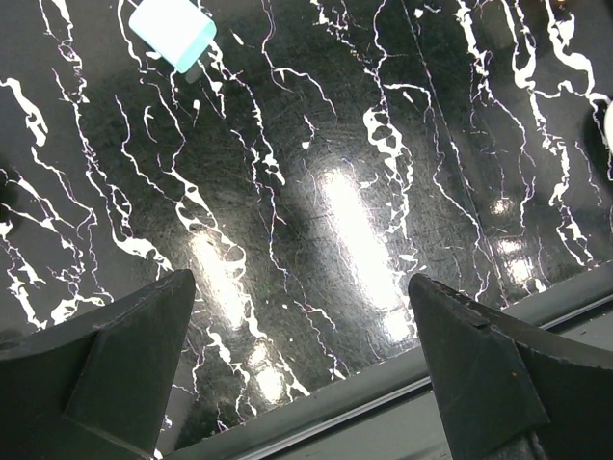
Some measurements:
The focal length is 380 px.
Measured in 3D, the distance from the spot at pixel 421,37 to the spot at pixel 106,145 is ten inches.
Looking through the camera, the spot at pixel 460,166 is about twelve inches away.
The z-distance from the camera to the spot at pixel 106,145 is eleven inches.
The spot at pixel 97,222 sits twelve inches from the camera.
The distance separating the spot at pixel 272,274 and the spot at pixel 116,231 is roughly five inches.
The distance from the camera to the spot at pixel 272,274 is twelve inches.
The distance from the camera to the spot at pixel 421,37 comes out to twelve inches.
